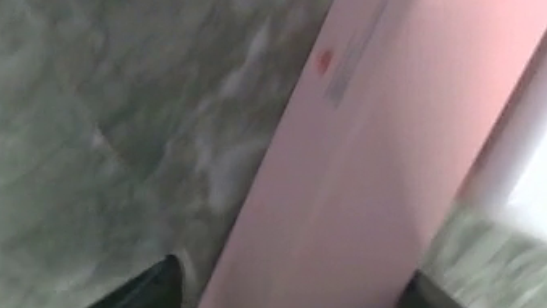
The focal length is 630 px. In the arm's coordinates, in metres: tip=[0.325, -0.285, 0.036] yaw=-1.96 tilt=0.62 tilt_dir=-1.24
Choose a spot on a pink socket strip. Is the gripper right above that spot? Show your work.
Pink socket strip: pixel (363, 136)
Going straight down, the gripper lands at: (287, 279)
Error right in the picture ≈ 0.006 m
Error up in the picture ≈ 0.043 m
Picture right, in the arm's axes = (cos(yaw), sin(yaw)) = (cos(-1.96), sin(-1.96)) = (-0.379, -0.925)
Picture up, in the arm's axes = (-sin(yaw), cos(yaw)) = (0.925, -0.379)
Move = error right × picture right + error up × picture up = 0.006 × (-0.379, -0.925) + 0.043 × (0.925, -0.379) = (0.038, -0.022) m
Goal = tip + move = (0.325, -0.285) + (0.038, -0.022) = (0.363, -0.307) m
Length of the move = √(0.038² + (-0.022)²) = 0.044 m
Lined up (within 0.02 m)? 0.044 ≥ 0.02, so no
